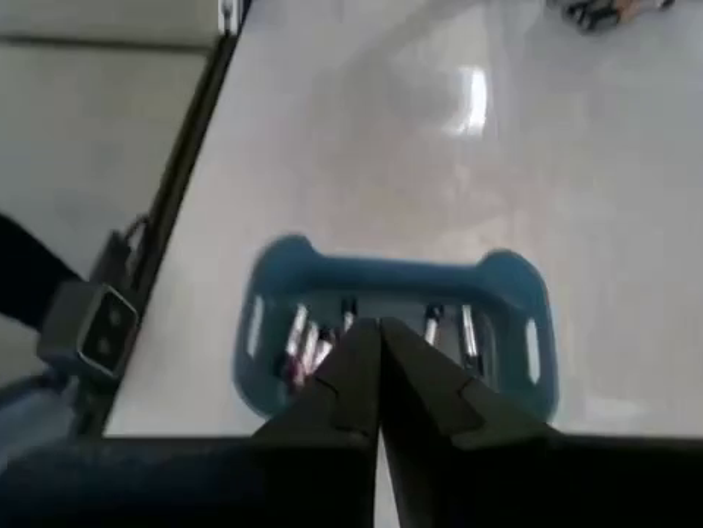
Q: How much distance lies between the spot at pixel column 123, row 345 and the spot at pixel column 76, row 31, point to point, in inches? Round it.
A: 72 inches
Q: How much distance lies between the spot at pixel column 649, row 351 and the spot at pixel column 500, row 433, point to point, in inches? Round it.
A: 11 inches
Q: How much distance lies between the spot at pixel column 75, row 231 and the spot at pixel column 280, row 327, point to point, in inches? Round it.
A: 46 inches
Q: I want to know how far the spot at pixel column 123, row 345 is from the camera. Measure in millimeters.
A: 279 millimeters
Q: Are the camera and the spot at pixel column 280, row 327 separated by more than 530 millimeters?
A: no
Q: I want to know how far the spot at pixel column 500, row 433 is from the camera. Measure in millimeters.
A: 59 millimeters
